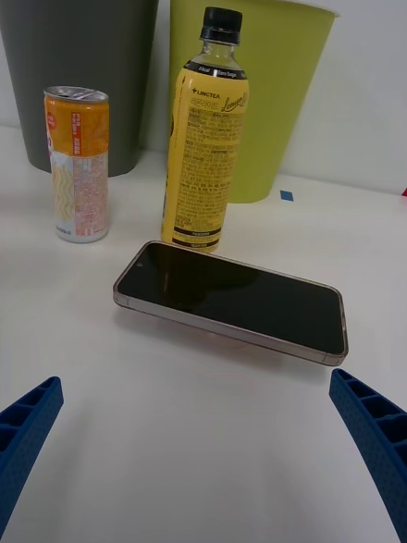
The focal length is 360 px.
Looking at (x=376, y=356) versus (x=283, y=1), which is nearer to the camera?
(x=376, y=356)

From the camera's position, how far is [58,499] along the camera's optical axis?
170mm

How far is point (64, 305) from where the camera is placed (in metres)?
0.281

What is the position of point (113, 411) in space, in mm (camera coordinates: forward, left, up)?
(213, 54, -83)

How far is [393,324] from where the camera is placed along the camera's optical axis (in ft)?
1.082

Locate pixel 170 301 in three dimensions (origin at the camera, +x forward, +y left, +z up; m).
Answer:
(0.247, 0.022, -0.020)

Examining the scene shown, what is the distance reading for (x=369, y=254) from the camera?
440 mm

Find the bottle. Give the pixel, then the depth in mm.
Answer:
(206,140), 305 mm

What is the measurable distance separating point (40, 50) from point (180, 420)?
0.418m

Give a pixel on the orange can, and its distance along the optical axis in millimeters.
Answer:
[79,162], 311 millimeters

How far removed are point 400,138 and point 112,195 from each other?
0.479 m

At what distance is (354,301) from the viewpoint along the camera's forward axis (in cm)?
35.1

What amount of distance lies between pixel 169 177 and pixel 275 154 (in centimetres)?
20.5

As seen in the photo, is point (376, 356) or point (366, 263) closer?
point (376, 356)

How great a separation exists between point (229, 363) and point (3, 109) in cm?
60.1

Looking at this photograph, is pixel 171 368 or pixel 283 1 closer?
pixel 171 368

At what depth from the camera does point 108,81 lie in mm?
436

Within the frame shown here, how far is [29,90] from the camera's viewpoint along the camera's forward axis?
437mm

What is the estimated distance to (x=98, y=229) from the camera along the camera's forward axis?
359 mm
